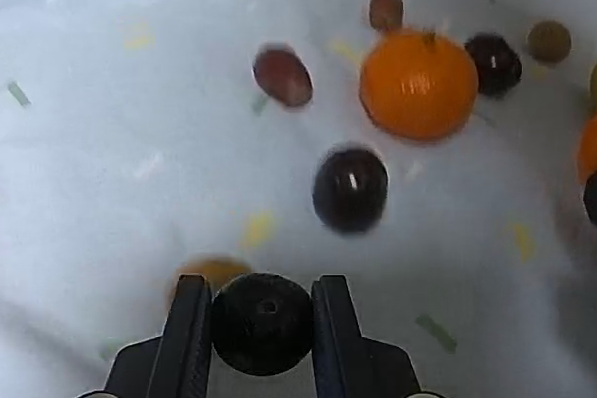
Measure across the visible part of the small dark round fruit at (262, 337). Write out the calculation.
True span ≈ 2.1 cm
Edges: (262, 273), (262, 376)
Span in the image = 376 - 273 = 103 px
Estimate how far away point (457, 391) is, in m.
0.16
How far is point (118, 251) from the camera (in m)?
0.18
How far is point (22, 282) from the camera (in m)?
0.17
